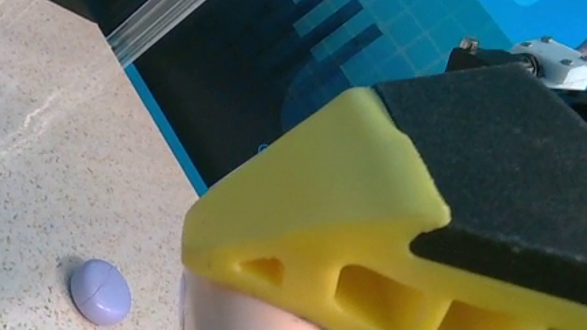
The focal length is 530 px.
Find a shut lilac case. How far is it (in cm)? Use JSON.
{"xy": [100, 292], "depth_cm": 36.9}
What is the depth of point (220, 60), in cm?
75.3
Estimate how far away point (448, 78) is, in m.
0.087
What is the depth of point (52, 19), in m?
0.627
